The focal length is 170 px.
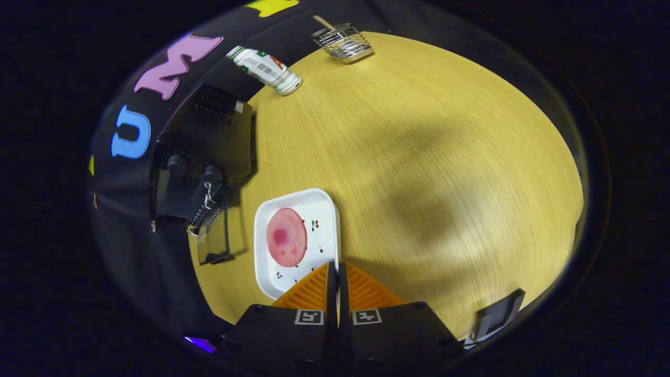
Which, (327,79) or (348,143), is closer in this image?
(348,143)

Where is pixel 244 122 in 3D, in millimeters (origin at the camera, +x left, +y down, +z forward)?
(206, -180, 299)

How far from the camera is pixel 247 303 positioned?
256 millimetres

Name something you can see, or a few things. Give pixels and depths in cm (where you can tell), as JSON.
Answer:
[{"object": "black toaster oven", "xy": [201, 152], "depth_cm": 18.4}, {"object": "wire basket", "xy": [342, 42]}, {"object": "small black bracket", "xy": [497, 314]}, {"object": "white square plate", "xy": [325, 214], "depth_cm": 18.3}, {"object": "wooden table", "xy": [428, 156], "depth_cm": 14.4}]

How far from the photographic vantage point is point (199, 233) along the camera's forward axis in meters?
0.410

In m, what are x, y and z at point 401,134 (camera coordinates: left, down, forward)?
(-0.066, -0.073, 0.162)

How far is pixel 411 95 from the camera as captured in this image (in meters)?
0.162

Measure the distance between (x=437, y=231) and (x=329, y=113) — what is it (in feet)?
0.721

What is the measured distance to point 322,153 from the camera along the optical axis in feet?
0.699

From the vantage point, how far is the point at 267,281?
198mm

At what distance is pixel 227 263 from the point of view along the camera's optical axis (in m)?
0.311

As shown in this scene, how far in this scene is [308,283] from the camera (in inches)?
4.21

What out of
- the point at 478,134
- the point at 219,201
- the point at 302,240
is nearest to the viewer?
the point at 478,134

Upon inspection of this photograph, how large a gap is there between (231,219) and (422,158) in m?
0.375

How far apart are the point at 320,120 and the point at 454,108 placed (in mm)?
183

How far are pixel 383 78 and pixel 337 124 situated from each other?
110mm

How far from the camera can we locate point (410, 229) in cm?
14.1

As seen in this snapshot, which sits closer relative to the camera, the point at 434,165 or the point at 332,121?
the point at 434,165
